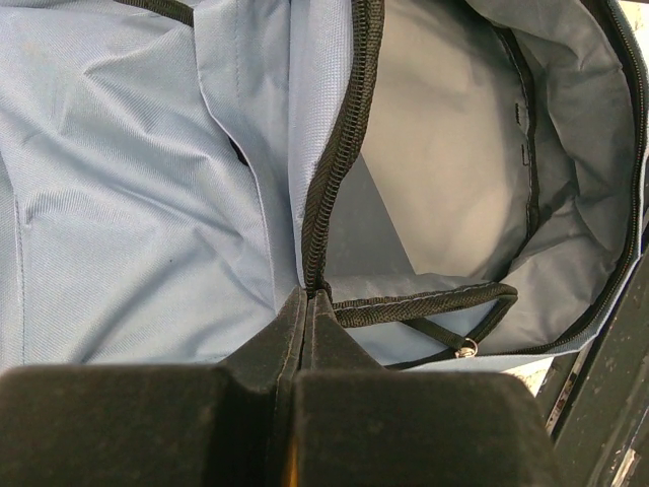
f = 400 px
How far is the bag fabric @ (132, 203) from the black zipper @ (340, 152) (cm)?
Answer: Approximately 16.6 cm.
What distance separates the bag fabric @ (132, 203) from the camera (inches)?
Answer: Approximately 9.8 in.
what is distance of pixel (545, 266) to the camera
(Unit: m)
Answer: Approximately 0.272 m.
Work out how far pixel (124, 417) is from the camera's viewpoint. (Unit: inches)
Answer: Approximately 1.2 in.
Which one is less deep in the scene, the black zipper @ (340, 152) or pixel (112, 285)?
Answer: The black zipper @ (340, 152).
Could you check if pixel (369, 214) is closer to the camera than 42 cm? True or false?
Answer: True.
